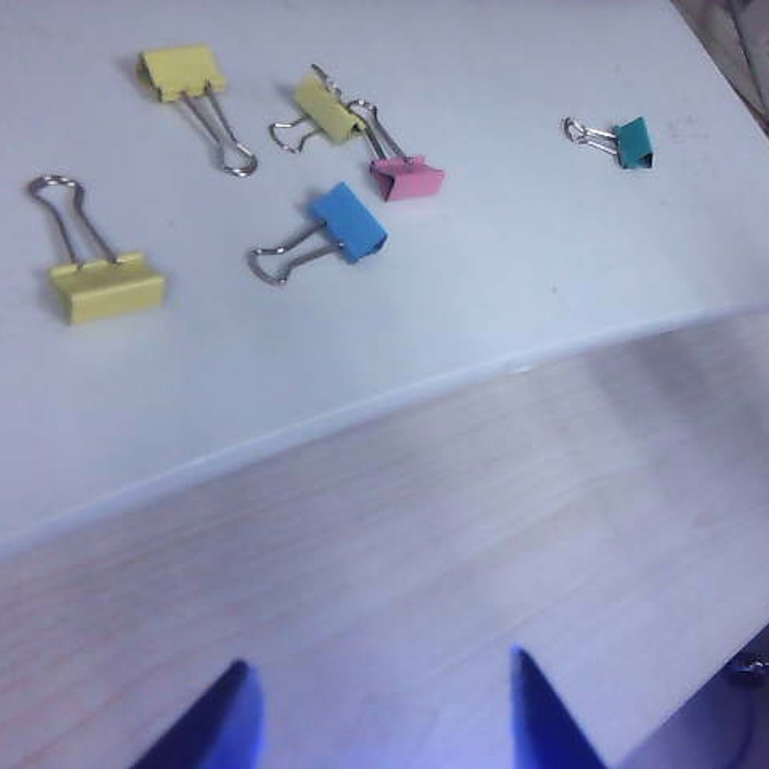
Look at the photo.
Relative to the camera, the pink binder clip at pixel (x=404, y=177) sits at a depth of 272 mm.
In the pointing direction, the distance still to close between the jaws and the blue binder clip at pixel (x=358, y=236) is 181 mm.
Compared with the fingertips, the blue binder clip at pixel (x=358, y=236) sits off to the side by 26 mm left.
Getting the fingertips onto the yellow binder clip at pixel (x=183, y=72) requires moving 84 mm left, 52 mm up and 200 mm forward.
